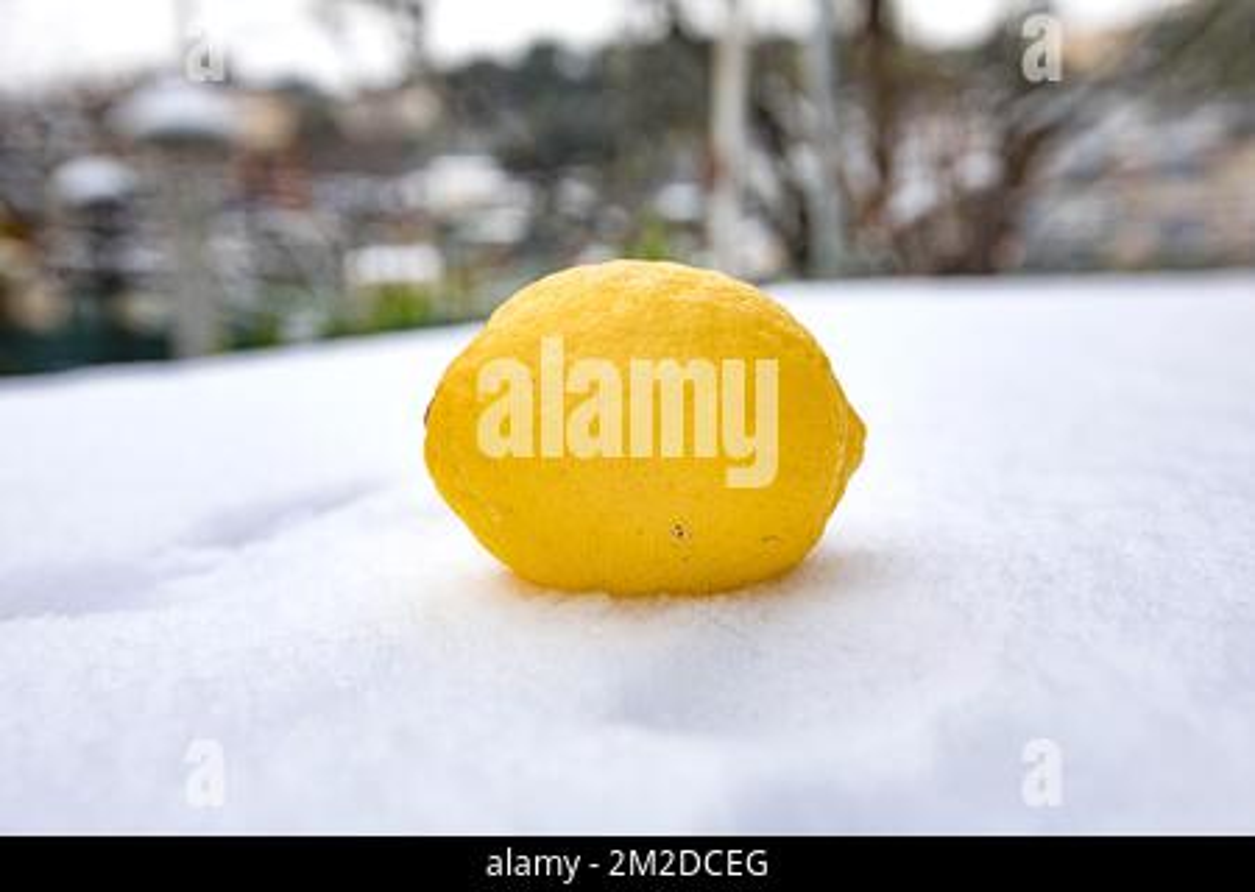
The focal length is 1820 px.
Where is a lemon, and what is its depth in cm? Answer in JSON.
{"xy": [642, 433], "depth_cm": 36.9}
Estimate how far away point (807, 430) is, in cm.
37.2
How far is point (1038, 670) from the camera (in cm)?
35.6
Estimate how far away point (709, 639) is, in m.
0.364
